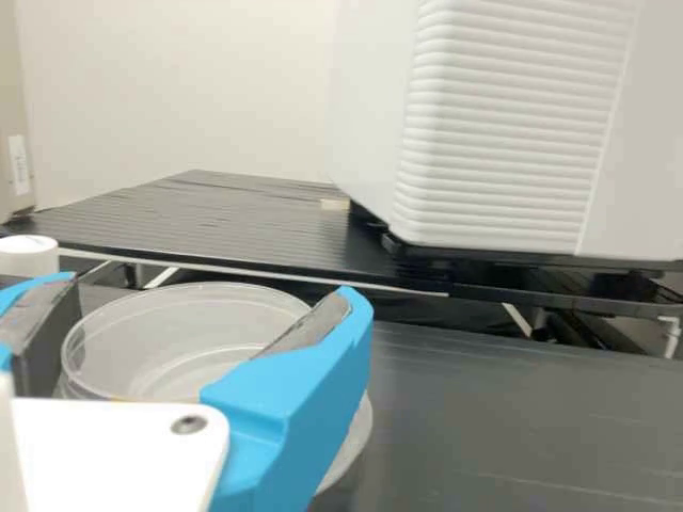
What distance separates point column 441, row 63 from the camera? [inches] Roughly 11.5 in.
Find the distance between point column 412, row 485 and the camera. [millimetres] Roughly 166 mm.
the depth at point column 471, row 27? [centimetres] Roughly 28.6 cm.
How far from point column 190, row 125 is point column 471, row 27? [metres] Roughly 0.960 m.
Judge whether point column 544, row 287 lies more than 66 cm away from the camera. No.
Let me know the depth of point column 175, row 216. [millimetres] Roughly 562 mm.
